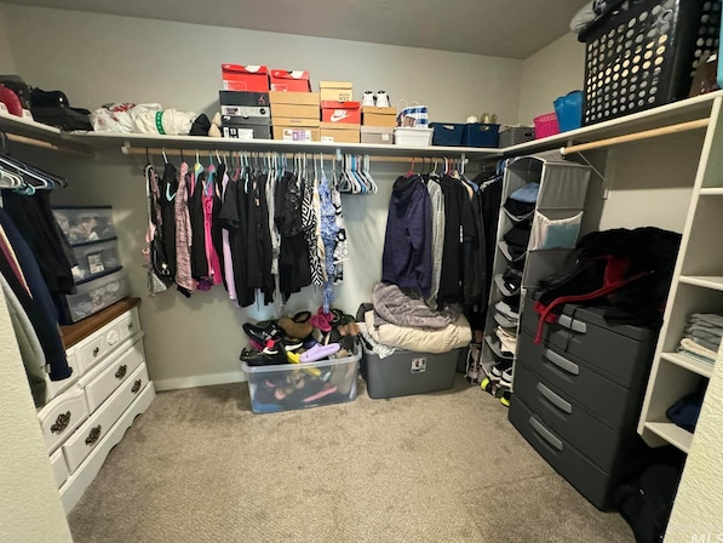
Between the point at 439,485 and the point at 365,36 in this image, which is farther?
the point at 365,36

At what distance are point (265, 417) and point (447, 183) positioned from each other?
1903mm

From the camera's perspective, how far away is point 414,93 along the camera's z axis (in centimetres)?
223

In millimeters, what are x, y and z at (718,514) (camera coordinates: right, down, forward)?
(596, 405, 494)

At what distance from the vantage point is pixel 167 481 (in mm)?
1521

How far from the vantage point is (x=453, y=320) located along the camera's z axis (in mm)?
2123

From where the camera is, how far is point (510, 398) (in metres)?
1.96

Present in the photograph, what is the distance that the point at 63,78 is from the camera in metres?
1.84

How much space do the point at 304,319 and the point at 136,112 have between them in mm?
1541

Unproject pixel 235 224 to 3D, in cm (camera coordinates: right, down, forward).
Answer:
(-71, -26, 176)

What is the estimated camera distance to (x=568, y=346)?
1.47m

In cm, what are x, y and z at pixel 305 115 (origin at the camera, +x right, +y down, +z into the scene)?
(-33, -91, 183)

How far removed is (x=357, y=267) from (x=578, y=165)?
1.52m

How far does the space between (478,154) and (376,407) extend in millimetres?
1885

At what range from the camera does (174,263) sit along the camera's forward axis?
6.04ft

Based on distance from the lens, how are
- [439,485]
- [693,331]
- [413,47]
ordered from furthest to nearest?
[413,47] > [439,485] > [693,331]

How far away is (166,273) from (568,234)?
2357 mm

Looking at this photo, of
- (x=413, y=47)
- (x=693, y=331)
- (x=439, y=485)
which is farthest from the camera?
(x=413, y=47)

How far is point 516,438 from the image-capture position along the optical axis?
1782 mm

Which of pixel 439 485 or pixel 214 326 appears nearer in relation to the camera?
pixel 439 485

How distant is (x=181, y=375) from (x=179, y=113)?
5.77ft

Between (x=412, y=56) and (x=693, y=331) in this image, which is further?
(x=412, y=56)

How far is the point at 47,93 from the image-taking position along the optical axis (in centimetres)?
160
